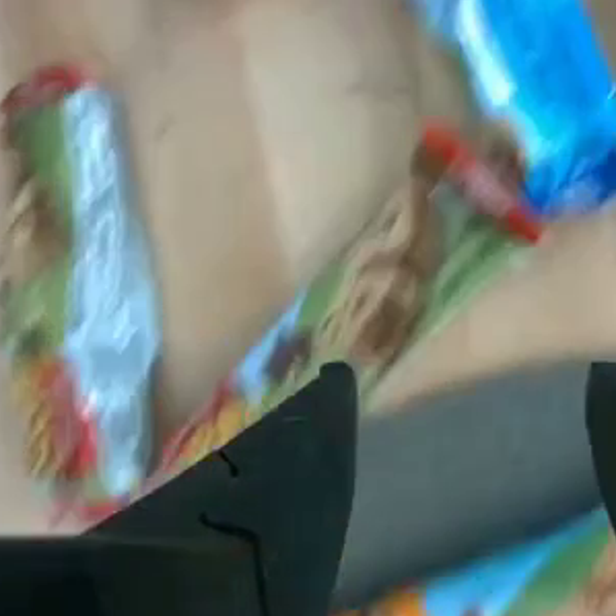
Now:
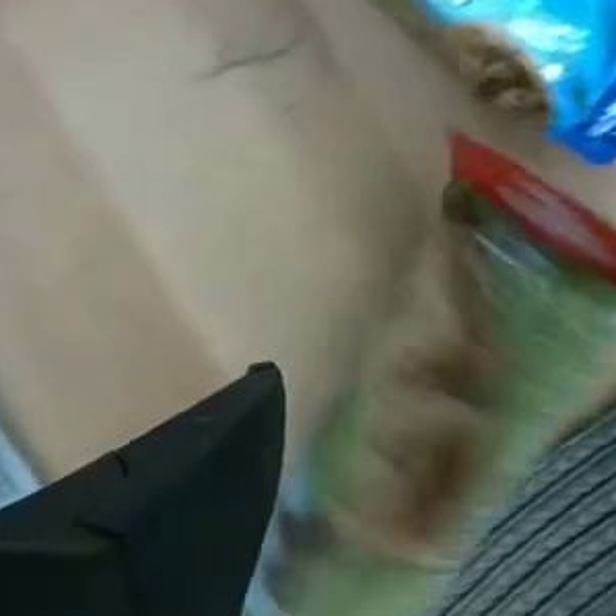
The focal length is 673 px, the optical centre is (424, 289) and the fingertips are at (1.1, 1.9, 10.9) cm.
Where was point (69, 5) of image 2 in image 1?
[283, 26]
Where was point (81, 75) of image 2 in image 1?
[275, 65]
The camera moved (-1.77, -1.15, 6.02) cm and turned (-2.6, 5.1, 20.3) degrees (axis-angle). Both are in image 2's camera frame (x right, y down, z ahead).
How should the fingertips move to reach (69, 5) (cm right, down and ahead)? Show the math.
Same point in image 1: (283, 26)
Lens distortion: small
Corrected for the turn = (283, 26) rotated by (2.6, -5.1, -20.3) degrees = (124, 62)
Shift in y = 62 - 5 = 57 px
Pixels from centre = 62 - 289 = -227 px
Depth = (focal length * move down - pixels from centre * move ahead) / shift = (673 * (-1.15) - (-227) * 6.02) / 57 = (-773.95 - (-1366.54)) / 57 = 592.59 / 57 = 10.4 cm
Right of the camera = (x - centre x) * depth / focal length = (69 - 424) * 10.4 / 673 = -5.5 cm
Down from the camera = (y - centre y) * depth / focal length = (5 - 289) * 10.4 / 673 = -4.4 cm
Offset = (right, down, depth) - fingertips = (-5.5, -4.4, 10.4) - (1.1, 1.9, 10.9) = (-6.6, -6.3, -0.5) cm
Between the fingers? no
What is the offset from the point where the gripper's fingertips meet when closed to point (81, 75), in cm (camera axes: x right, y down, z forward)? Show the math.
Same point in image 1: (275, 65)
Lens distortion: small
Corrected for the turn = (275, 65) rotated by (2.6, -5.1, -20.3) degrees = (131, 104)
Shift in x = 131 - 81 = 50 px
Pixels from centre = 131 - 424 = -293 px
Depth = (focal length * move right - pixels from centre * move ahead) / shift = (673 * (-1.77) - (-293) * 6.02) / 50 = (-1191.21 - (-1763.86)) / 50 = 572.65 / 50 = 11.5 cm
Right of the camera = (x - centre x) * depth / focal length = (81 - 424) * 11.5 / 673 = -5.9 cm
Down from the camera = (y - centre y) * depth / focal length = (75 - 289) * 11.5 / 673 = -3.7 cm
Offset = (right, down, depth) - fingertips = (-5.9, -3.7, 11.5) - (1.1, 1.9, 10.9) = (-7.0, -5.6, 0.6) cm
Between the fingers? no
